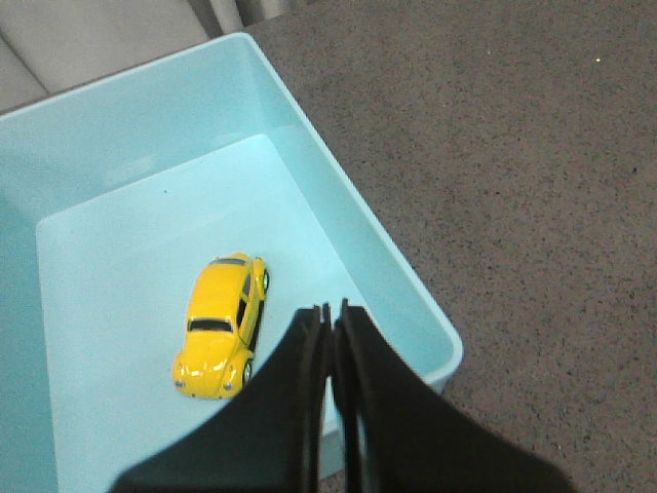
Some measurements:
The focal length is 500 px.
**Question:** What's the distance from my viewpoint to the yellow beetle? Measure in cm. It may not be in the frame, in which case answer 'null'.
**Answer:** 31.9 centimeters

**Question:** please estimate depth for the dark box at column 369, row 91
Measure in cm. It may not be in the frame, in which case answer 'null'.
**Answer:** null

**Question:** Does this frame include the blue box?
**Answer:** yep

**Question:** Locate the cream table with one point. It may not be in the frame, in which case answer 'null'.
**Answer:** null

